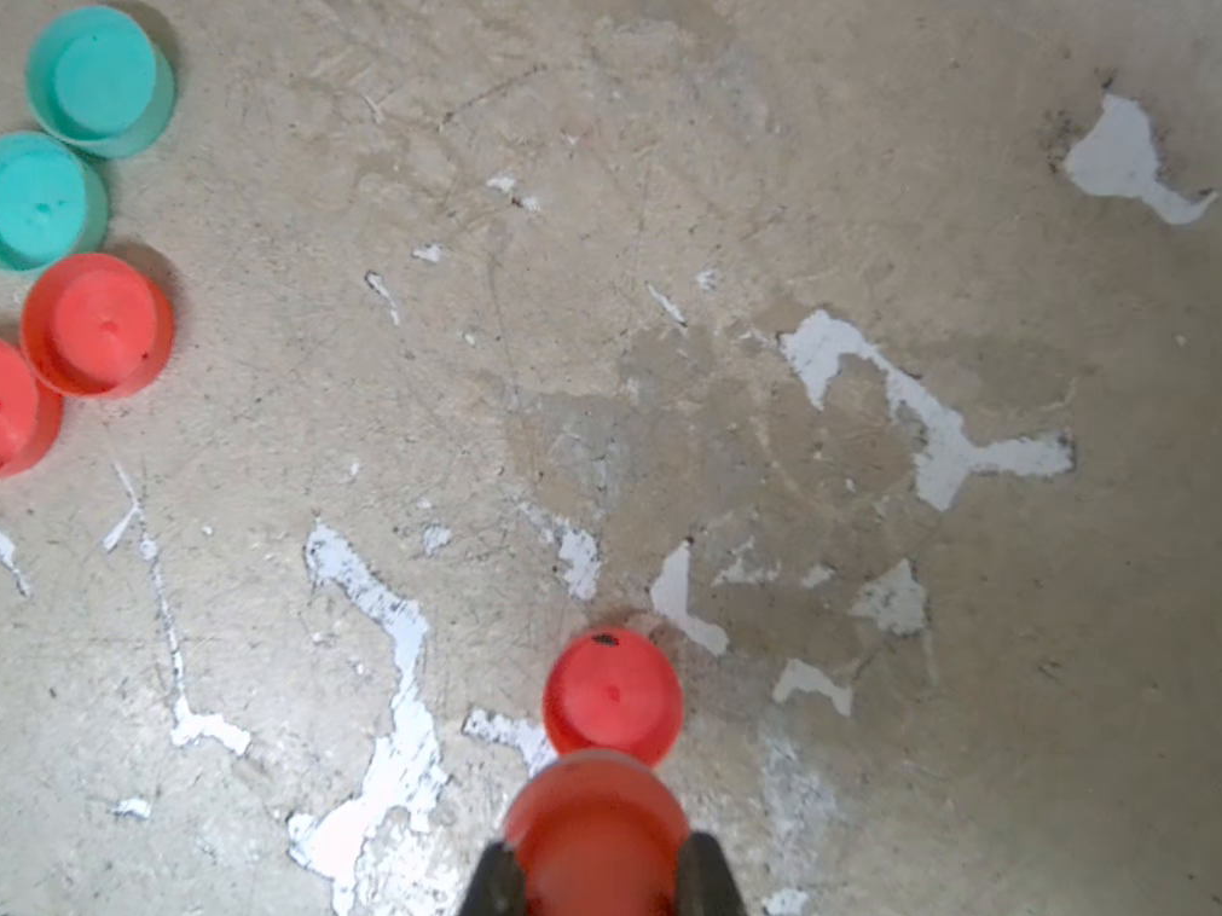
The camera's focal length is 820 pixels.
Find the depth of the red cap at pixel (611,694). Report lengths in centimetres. 15.8 cm
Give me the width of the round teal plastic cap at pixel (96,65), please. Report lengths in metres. 0.027 m
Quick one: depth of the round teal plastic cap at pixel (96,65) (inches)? 6.5 in
